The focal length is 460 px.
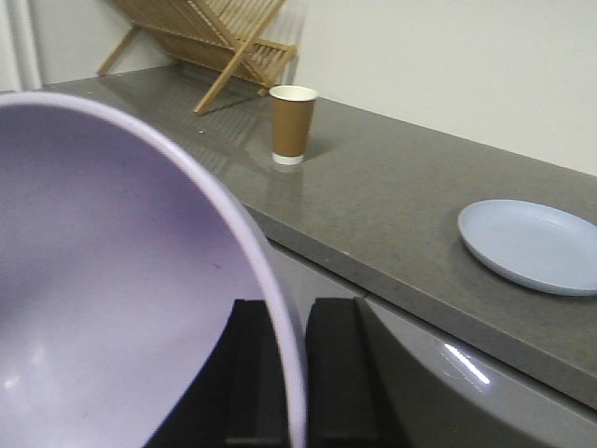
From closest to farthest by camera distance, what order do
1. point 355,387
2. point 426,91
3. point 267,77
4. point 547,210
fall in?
point 355,387, point 547,210, point 426,91, point 267,77

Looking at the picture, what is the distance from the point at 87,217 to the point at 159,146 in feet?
0.206

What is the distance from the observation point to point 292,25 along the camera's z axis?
1.302m

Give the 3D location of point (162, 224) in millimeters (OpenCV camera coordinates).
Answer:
(-42, 5, 142)

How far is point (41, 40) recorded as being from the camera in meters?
1.165

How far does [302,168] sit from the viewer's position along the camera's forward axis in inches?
34.83

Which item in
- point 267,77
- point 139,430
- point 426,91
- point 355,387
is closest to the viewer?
point 355,387

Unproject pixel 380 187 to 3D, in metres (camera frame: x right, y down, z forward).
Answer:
(0.146, -0.039, 0.841)

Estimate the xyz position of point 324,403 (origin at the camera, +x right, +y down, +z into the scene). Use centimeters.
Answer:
(0.4, 3.4, 8.1)

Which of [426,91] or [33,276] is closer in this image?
[33,276]

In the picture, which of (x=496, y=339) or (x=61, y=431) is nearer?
(x=61, y=431)

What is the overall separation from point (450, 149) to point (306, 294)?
1.675 ft

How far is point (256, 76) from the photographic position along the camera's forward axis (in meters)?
1.213

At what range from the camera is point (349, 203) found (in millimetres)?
779

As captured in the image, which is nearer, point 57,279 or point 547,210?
point 57,279

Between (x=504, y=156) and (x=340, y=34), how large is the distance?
20.85 inches

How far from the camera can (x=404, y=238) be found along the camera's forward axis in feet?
2.276

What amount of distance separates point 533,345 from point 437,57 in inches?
30.41

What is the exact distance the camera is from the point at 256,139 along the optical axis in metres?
0.990

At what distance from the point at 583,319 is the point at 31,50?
1268 mm

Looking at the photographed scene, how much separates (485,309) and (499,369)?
0.076 meters

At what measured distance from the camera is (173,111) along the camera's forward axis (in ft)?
3.603

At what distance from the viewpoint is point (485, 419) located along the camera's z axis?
2.74 inches
